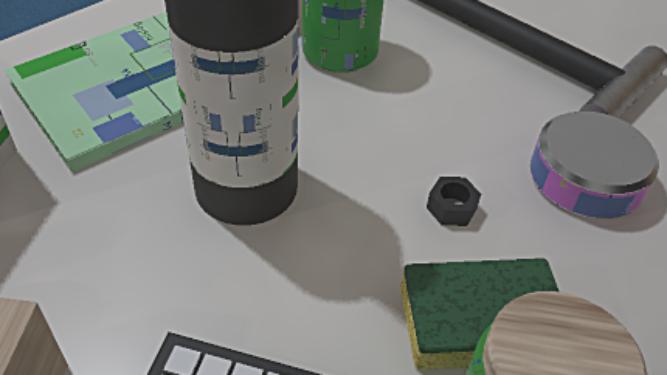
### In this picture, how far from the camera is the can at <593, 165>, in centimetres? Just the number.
48.9

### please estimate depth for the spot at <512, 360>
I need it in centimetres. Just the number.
27.9

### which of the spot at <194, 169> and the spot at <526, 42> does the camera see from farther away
spot at <526, 42>

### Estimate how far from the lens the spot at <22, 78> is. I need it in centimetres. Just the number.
56.0

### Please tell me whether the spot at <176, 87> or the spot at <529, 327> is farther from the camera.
spot at <176, 87>

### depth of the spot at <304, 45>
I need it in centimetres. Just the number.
60.0

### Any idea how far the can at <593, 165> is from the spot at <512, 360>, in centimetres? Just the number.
25.2

